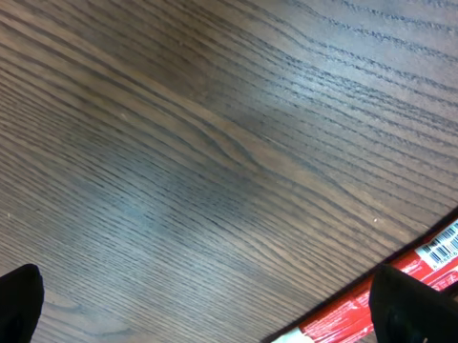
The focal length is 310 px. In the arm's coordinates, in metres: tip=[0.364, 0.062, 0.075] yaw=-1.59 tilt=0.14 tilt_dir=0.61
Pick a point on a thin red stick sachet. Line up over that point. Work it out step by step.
Thin red stick sachet: pixel (449, 242)
Going straight down, the gripper lands at: (212, 183)
Offset right in the picture ≈ 0.130 m
Offset up in the picture ≈ -0.026 m
Picture right, in the arm's axes = (cos(yaw), sin(yaw)) = (cos(-1.59), sin(-1.59)) = (-0.019, -1.000)
Picture up, in the arm's axes = (-sin(yaw), cos(yaw)) = (1.000, -0.019)
Move = offset right * picture right + offset up * picture up = 0.130 * (-0.019, -1.000) + (-0.026) * (1.000, -0.019) = (-0.028, -0.130) m
New position = tip + move = (0.364, 0.062) + (-0.028, -0.130) = (0.336, -0.068) m
Length of the move = sqrt((-0.028)^2 + (-0.130)^2) = 0.133 m
Lined up before moving (within 0.02 m)? 0.133 >= 0.02, so no
